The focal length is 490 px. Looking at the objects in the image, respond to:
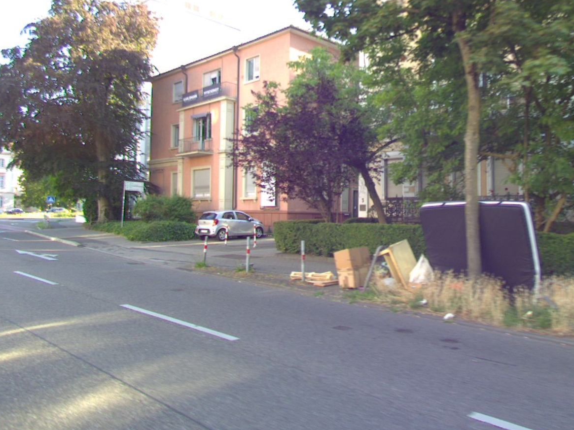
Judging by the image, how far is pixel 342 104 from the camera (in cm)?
1714

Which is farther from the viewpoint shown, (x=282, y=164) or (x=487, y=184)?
(x=487, y=184)

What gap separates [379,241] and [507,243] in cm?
560

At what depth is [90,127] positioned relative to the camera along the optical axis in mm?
33116

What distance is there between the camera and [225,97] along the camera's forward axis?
3209 cm

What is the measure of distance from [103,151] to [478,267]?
33.8 meters

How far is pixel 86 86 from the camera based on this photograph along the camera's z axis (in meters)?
30.4

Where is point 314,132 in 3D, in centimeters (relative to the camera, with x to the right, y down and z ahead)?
(88, -248, 1507)

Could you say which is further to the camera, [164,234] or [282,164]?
[164,234]

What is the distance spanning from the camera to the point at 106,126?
3294 centimetres

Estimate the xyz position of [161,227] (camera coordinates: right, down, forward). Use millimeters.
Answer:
(-6110, 604, 25361)

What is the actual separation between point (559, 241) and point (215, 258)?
36.0 feet

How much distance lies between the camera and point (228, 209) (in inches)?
1220

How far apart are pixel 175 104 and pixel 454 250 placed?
32.3 metres

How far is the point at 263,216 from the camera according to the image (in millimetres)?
28774

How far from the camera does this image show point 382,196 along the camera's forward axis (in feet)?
73.3

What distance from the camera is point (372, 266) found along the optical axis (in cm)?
1011

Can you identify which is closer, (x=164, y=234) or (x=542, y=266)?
(x=542, y=266)

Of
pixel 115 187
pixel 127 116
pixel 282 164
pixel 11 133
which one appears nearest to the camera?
pixel 282 164

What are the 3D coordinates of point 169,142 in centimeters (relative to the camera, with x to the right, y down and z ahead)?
(-849, -522, 3735)

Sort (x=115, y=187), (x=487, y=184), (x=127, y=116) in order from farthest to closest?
(x=127, y=116)
(x=115, y=187)
(x=487, y=184)

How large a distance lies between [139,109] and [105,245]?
19.7 meters

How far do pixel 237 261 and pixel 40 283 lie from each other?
20.2 feet
